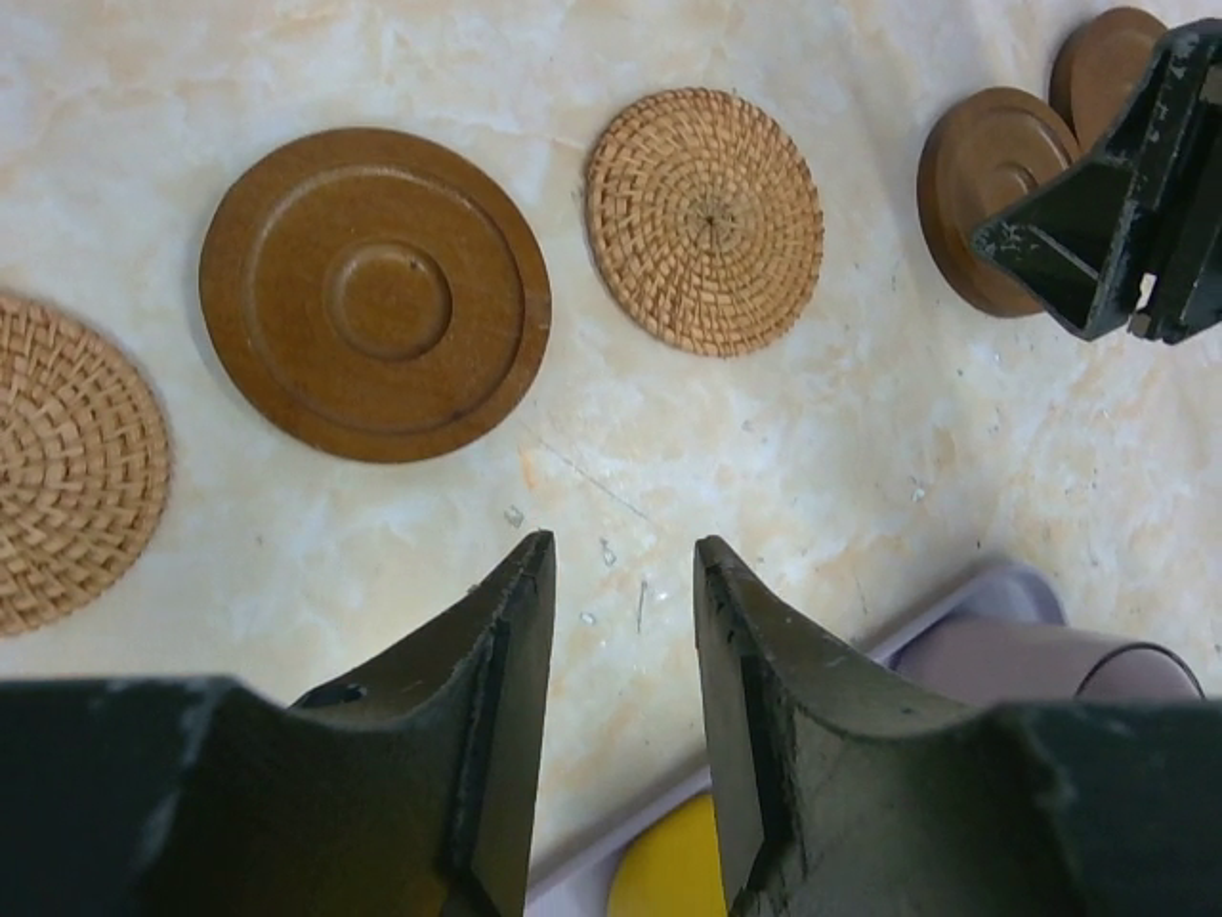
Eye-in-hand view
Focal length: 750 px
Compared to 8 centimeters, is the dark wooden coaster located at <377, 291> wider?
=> Yep.
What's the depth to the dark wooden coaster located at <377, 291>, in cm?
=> 24.4 centimeters.
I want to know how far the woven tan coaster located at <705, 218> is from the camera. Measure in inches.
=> 11.6 inches.
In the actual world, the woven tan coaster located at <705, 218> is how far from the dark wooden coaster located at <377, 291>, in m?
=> 0.130 meters.
